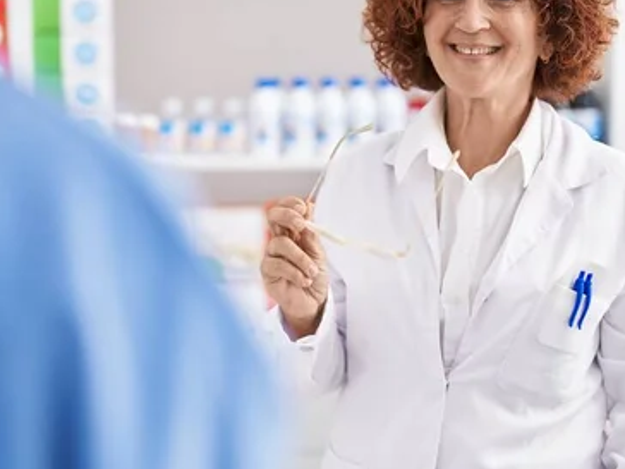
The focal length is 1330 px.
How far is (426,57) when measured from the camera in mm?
2112

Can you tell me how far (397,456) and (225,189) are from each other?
1.72 metres

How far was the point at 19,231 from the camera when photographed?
1.24 feet

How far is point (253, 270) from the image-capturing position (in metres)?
3.18

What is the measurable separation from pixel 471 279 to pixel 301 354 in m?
0.26

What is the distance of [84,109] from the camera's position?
1.42 feet

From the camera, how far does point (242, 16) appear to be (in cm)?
348

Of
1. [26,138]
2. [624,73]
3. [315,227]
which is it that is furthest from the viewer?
[624,73]

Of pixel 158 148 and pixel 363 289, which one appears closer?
pixel 158 148

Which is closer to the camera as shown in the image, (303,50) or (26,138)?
(26,138)

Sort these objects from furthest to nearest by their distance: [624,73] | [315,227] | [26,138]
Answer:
[624,73] > [315,227] > [26,138]

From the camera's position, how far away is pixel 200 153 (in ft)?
10.6

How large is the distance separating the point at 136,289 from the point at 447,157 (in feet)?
5.18

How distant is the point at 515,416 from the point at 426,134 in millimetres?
430

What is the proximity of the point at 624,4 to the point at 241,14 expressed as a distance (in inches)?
38.7

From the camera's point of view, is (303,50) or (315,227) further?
(303,50)

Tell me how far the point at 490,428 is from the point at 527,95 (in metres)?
0.52

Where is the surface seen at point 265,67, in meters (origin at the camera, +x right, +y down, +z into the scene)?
(-0.12, -0.44, 3.50)

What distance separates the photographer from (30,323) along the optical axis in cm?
37

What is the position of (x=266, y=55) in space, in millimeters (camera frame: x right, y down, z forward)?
(-120, -470, 3494)

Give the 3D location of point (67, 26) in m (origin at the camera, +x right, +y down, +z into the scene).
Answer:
(-0.57, -0.49, 3.10)

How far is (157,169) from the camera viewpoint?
40cm

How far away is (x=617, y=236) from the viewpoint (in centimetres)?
188
